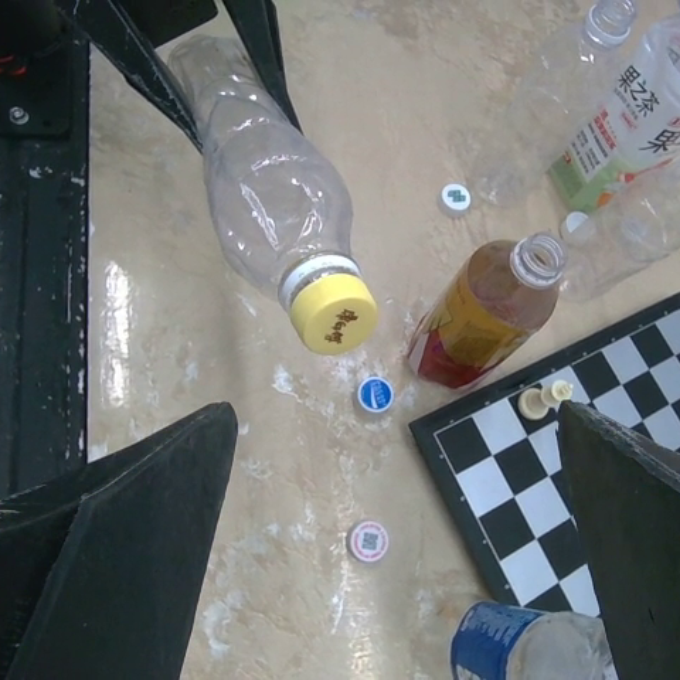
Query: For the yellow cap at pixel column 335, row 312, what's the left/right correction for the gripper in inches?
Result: 0.8 inches left
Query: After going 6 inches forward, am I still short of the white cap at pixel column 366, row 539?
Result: no
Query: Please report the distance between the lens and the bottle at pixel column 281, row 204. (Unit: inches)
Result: 8.3 inches
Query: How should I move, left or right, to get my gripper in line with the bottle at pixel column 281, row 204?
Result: left
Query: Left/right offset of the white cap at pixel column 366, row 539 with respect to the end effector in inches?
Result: 0.9 inches left
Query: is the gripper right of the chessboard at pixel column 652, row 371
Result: no
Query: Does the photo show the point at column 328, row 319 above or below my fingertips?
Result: above
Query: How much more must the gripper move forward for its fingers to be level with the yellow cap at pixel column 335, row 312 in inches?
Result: 2.0 inches
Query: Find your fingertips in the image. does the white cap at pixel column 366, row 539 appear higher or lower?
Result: lower
